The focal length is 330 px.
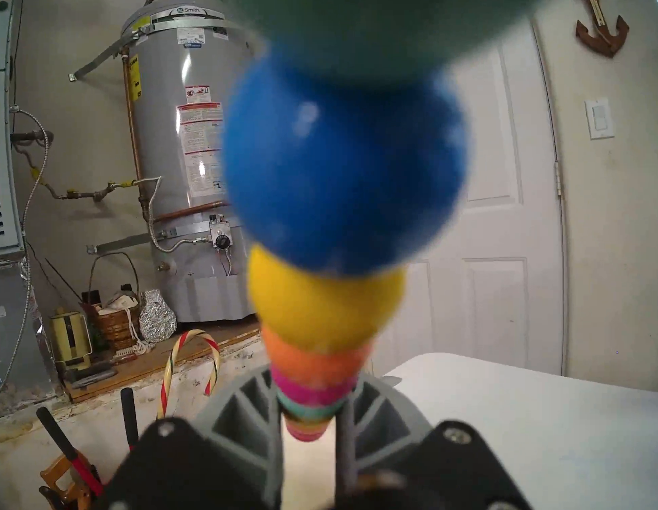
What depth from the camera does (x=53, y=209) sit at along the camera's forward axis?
52.57 inches

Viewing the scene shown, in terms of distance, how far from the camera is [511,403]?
1.126ft

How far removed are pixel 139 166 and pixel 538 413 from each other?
5.032ft

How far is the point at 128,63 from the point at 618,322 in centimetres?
206.4

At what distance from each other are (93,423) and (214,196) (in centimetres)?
92.1

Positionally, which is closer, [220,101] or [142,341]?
[142,341]

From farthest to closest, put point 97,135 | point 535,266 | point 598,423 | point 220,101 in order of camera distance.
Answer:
1. point 97,135
2. point 220,101
3. point 535,266
4. point 598,423

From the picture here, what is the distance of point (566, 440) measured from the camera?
0.27 metres

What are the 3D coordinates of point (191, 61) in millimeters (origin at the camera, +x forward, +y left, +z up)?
(1286, 563, 811)

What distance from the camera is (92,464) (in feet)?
2.36

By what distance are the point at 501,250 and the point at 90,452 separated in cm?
145.3

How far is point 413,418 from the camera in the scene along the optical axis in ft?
0.28

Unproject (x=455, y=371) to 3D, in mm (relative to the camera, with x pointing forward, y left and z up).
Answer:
(440, -176, -158)

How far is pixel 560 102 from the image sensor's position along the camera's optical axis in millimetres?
901

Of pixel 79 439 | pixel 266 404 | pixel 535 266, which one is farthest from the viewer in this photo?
pixel 535 266

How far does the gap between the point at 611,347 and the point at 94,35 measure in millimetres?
2601

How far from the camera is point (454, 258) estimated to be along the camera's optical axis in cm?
123.2

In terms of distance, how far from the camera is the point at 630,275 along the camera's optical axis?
2.739 ft

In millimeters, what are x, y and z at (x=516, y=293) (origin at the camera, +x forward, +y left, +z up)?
(1098, -642, -127)

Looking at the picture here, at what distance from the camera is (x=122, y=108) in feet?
5.20

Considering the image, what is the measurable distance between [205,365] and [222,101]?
1.07 m

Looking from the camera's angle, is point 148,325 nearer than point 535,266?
No

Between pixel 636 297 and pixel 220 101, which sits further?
pixel 220 101
